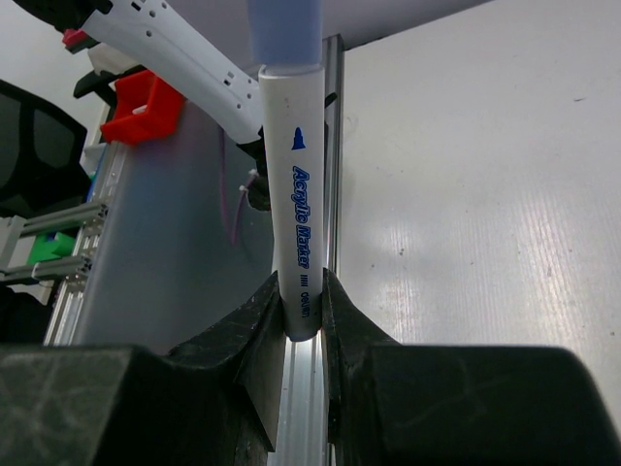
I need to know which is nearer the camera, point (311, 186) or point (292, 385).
point (311, 186)
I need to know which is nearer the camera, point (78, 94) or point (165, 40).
point (165, 40)
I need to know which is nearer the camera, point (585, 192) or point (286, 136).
point (286, 136)
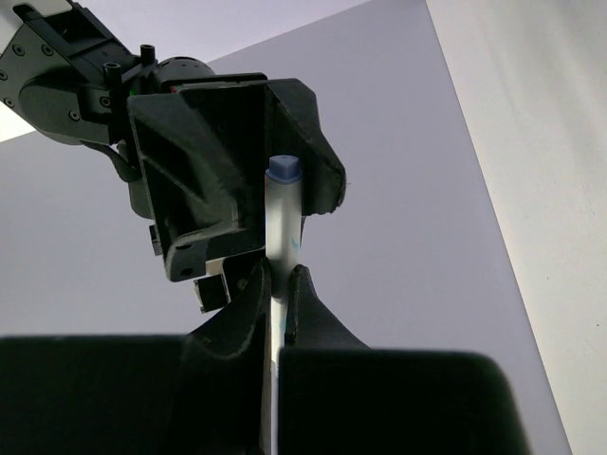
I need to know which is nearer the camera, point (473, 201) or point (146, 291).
point (473, 201)
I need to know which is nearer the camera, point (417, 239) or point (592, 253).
point (592, 253)
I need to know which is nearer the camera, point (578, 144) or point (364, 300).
point (578, 144)
